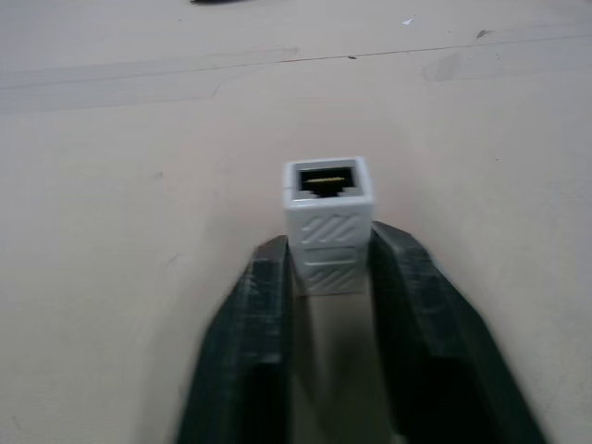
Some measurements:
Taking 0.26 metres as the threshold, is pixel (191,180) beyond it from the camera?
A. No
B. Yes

A. No

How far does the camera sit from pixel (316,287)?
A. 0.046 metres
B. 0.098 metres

B. 0.098 metres

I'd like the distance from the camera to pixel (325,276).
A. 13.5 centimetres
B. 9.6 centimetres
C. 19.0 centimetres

B. 9.6 centimetres

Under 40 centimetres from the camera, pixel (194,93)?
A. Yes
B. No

A. Yes

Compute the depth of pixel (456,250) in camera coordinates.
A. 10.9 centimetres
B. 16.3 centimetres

A. 10.9 centimetres

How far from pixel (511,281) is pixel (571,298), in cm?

1.5 centimetres.

